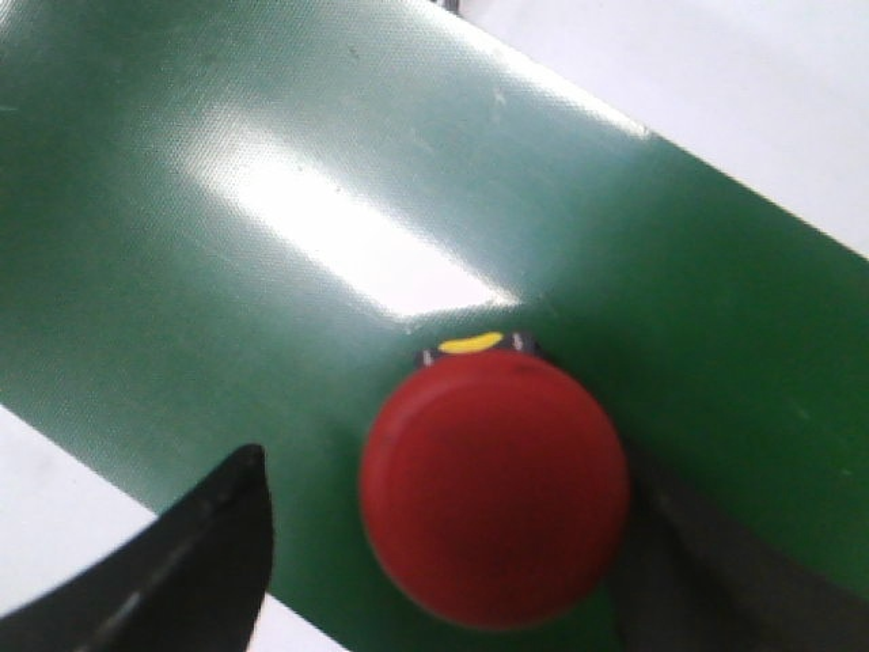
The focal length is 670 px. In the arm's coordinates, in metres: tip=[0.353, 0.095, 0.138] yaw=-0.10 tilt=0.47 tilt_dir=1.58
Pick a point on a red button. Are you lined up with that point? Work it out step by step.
Red button: pixel (496, 489)
Where the gripper would land: (447, 493)
Error right in the picture ≈ 0.009 m
Error up in the picture ≈ 0.004 m
Picture right, in the arm's axes = (cos(yaw), sin(yaw)) = (cos(-0.10), sin(-0.10)) = (0.995, -0.100)
Picture up, in the arm's axes = (-sin(yaw), cos(yaw)) = (0.100, 0.995)
Move = error right × picture right + error up × picture up = 0.009 × (0.995, -0.100) + 0.004 × (0.100, 0.995) = (0.009, 0.003) m
Target = tip + move = (0.353, 0.095) + (0.009, 0.003) = (0.362, 0.098) m
Length of the move = √(0.009² + 0.003²) = 0.009 m
Lined up (within 0.02 m)? 0.009 < 0.02, so yes
